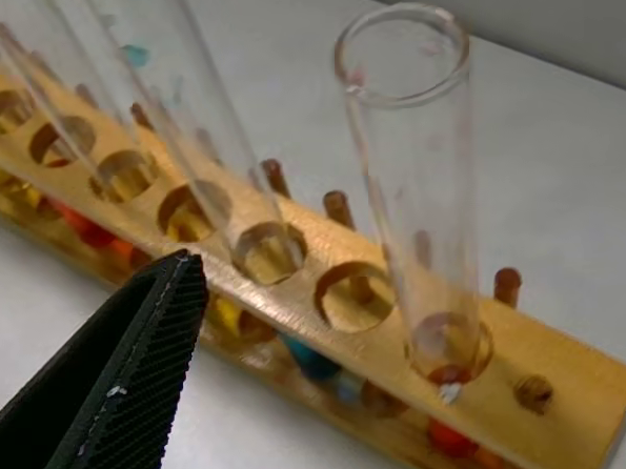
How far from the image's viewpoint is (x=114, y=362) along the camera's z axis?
0.322 feet

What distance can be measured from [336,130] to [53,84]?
0.175m

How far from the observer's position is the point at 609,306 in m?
0.266

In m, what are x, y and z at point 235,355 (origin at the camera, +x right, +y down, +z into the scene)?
(-0.030, 0.048, 0.271)

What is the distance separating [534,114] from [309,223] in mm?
179

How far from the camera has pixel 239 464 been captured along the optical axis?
25.7 centimetres

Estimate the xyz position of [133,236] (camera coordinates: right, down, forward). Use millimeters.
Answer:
(-53, 1, 217)

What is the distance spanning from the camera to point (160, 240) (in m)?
0.213

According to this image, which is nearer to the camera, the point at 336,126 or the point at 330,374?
the point at 330,374

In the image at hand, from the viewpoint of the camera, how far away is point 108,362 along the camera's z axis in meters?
0.099

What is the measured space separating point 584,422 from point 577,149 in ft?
0.628

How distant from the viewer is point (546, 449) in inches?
6.07

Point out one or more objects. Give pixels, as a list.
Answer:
- end red tube [414,190]

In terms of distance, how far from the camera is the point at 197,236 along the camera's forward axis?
0.218 meters

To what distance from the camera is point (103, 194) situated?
22.7cm

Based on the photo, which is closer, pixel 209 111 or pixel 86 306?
pixel 209 111

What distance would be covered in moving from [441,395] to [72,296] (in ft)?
0.665
